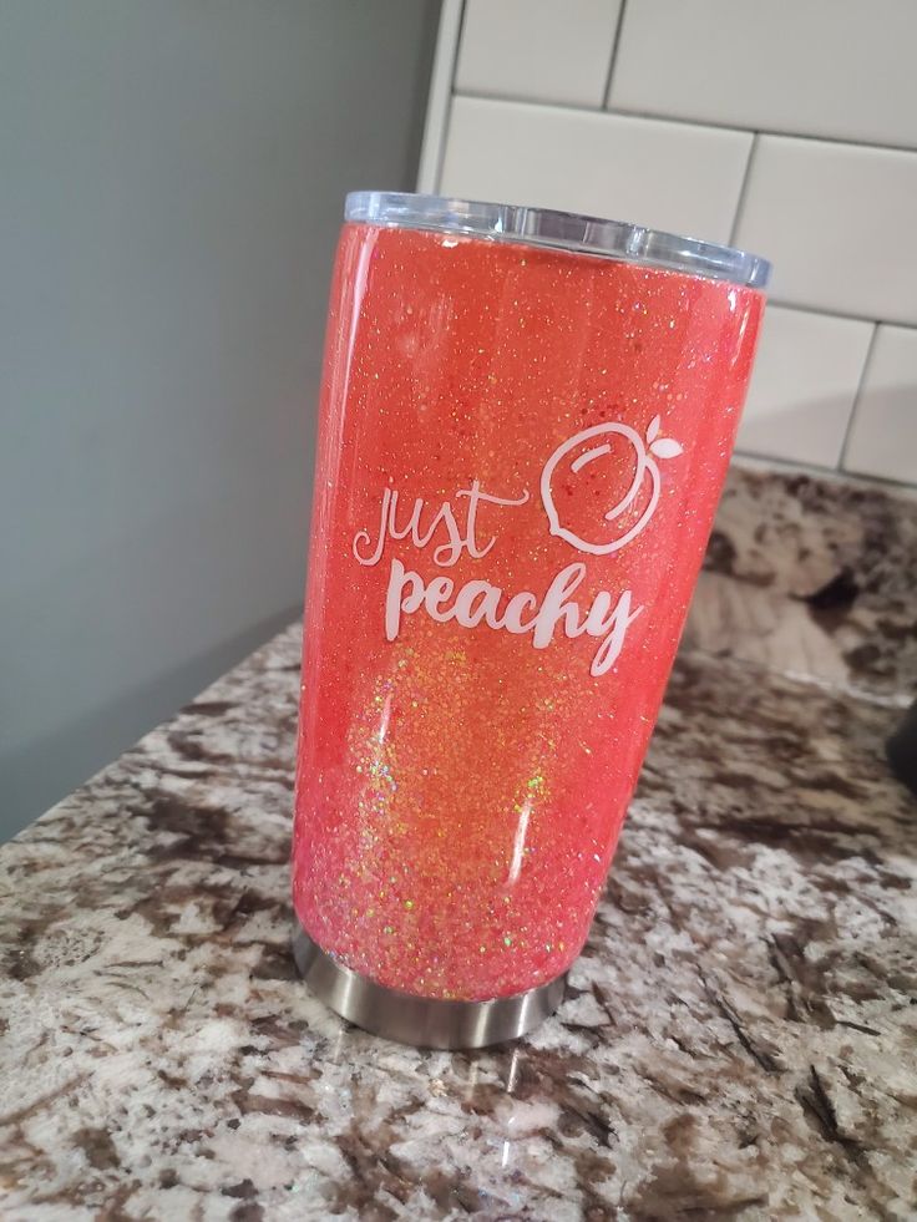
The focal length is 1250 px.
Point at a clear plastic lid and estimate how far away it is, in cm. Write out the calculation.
Location: (557, 232)
Edge pixels: (348, 198), (766, 269)
Size in the image = sqrt((766 - 348)**2 + (269 - 198)**2) = 424 px
Physical size ~ 8.5 cm
Distance = focal length * physical size / size in the image = 1250 * 8.5 / 424 = 25.1 cm
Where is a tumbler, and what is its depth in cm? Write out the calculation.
Location: (498, 591)
Edge pixels: (418, 1039), (561, 217)
Size in the image = sqrt((561 - 418)**2 + (1039 - 217)**2) = 834 px
Physical size ~ 17.9 cm
Distance = focal length * physical size / size in the image = 1250 * 17.9 / 834 = 26.8 cm
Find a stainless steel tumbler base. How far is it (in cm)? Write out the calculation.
Location: (420, 1010)
Edge pixels: (303, 978), (542, 1020)
Size in the image = sqrt((542 - 303)**2 + (1020 - 978)**2) = 243 px
Physical size ~ 5.9 cm
Distance = focal length * physical size / size in the image = 1250 * 5.9 / 243 = 30.3 cm
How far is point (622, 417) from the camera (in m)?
0.26
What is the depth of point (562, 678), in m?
0.27
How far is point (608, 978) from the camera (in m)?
0.34
